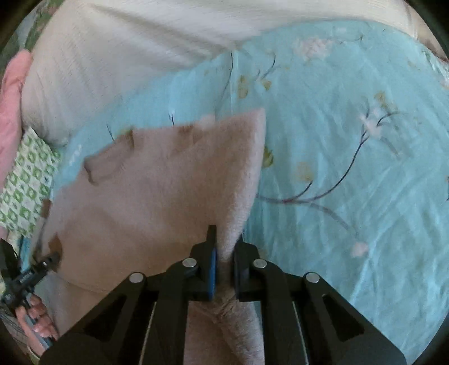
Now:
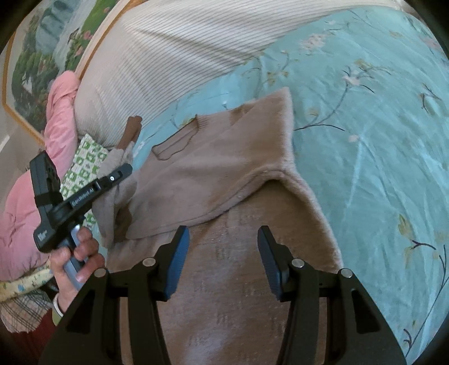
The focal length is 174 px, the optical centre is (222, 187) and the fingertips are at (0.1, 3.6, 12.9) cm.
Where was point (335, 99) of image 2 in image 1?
[343, 157]
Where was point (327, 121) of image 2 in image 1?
[326, 200]
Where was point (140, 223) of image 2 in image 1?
[69, 265]
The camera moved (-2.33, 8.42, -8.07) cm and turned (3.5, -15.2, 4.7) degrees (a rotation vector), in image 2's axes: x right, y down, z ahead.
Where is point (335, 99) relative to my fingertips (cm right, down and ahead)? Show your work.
In image 1: (343, 157)
Lens distortion: too large to triangulate
Depth ≈ 16.4 cm
Right of the camera ≈ 14.2 cm
Down from the camera ≈ -11.1 cm
From the fingertips = (right, down, depth) - fingertips = (14.2, -11.1, 16.4) - (0.1, 3.6, 12.9) = (14.1, -14.7, 3.5) cm
Between the fingers? no
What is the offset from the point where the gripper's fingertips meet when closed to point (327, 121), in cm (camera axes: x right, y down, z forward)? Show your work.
In image 1: (326, 200)
Lens distortion: too large to triangulate
Depth ≈ 16.3 cm
Right of the camera ≈ 12.2 cm
Down from the camera ≈ -7.6 cm
From the fingertips = (right, down, depth) - fingertips = (12.2, -7.6, 16.3) - (0.1, 3.6, 12.9) = (12.1, -11.2, 3.4) cm
Between the fingers? no
